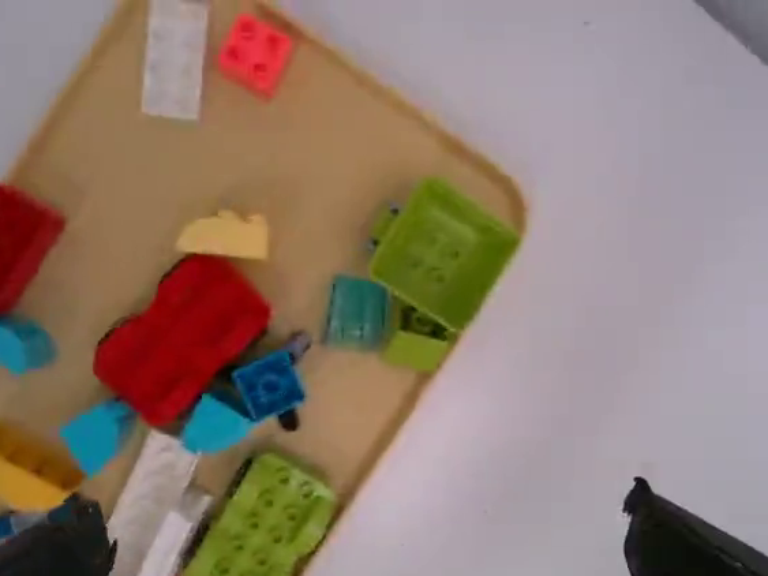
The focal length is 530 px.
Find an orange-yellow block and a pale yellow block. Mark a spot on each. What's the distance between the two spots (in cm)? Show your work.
Orange-yellow block: at (17, 467), depth ≈ 28.3 cm
Pale yellow block: at (225, 235), depth ≈ 28.6 cm
Gap across the image ≈ 16.8 cm
Depth gap = 28.6 − 28.3 = 0.3 cm
Total distance = √(gap across the image² + depth gap²) = √(16.8² + 0.3²) = 16.8 cm
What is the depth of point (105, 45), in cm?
29.7
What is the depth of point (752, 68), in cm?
34.7
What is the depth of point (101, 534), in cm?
9.3
